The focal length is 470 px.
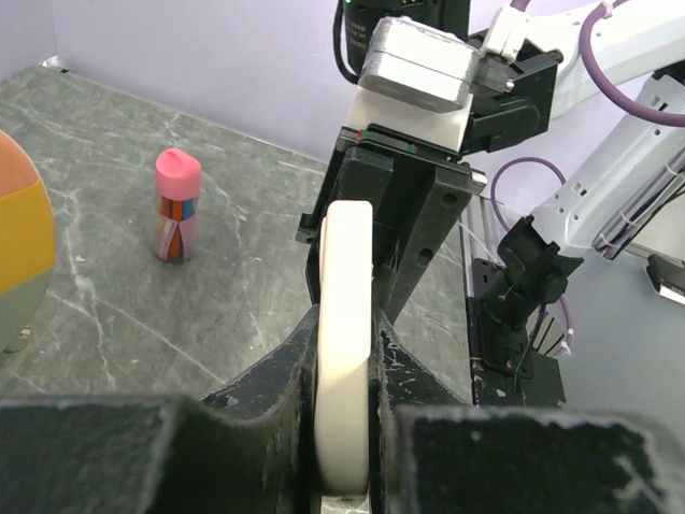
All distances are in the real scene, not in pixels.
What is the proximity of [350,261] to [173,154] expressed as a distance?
39.3 centimetres

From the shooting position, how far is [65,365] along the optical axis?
41.7cm

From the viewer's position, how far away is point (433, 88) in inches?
7.14

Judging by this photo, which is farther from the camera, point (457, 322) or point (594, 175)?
point (457, 322)

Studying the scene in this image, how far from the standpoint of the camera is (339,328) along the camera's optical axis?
10.2 cm

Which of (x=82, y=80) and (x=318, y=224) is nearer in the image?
(x=318, y=224)

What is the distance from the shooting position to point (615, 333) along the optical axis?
0.674m

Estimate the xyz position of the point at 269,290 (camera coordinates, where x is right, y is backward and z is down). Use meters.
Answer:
(-0.084, -0.545, 0.039)

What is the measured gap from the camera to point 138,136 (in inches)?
26.78

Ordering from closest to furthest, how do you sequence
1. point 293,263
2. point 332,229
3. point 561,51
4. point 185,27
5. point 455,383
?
1. point 332,229
2. point 561,51
3. point 455,383
4. point 293,263
5. point 185,27

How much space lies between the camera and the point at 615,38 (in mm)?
312

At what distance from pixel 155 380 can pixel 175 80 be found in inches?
21.41

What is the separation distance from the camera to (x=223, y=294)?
1.715 ft

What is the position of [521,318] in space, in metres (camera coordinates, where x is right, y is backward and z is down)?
(0.229, -0.582, 0.079)

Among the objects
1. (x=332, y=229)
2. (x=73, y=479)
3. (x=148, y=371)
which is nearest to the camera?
(x=73, y=479)

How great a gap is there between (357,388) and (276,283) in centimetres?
47.9

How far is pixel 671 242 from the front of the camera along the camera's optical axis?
106.1 centimetres

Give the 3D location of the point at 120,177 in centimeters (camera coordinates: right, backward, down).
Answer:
(-28.3, -61.0, -10.1)

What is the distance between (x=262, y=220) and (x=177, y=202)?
0.163 meters

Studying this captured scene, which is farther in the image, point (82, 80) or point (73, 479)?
point (82, 80)

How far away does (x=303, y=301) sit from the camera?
1.796 feet

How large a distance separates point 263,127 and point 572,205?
0.529m

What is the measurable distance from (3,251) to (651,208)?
86.5 cm
